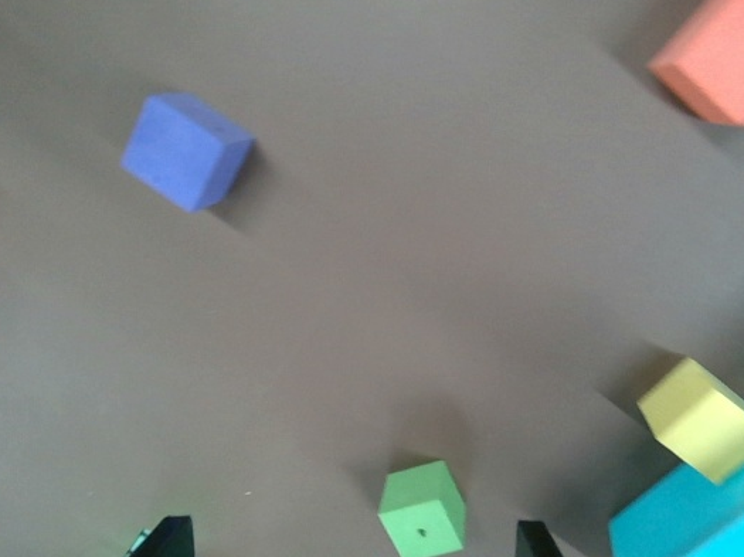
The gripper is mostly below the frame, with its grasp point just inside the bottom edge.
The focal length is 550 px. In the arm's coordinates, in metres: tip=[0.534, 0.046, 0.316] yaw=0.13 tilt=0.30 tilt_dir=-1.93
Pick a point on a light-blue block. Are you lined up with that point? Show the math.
Light-blue block: pixel (186, 152)
Going straight down, the gripper lands at: (434, 261)
Offset right in the image ≈ -0.178 m
Offset up in the image ≈ 0.092 m
Image right, in the arm's axes = (cos(yaw), sin(yaw)) = (cos(0.13), sin(0.13)) = (0.992, 0.130)
Image up, in the arm's axes = (-sin(yaw), cos(yaw)) = (-0.130, 0.992)
Move = offset right · image right + offset up · image up = -0.178 · (0.992, 0.130) + 0.092 · (-0.130, 0.992) = (-0.189, 0.068) m
New position = tip + move = (0.534, 0.046) + (-0.189, 0.068) = (0.345, 0.114) m
Length of the move = √((-0.189)² + 0.068²) = 0.201 m
Lined up (within 0.02 m)? 0.201 ≥ 0.02, so no
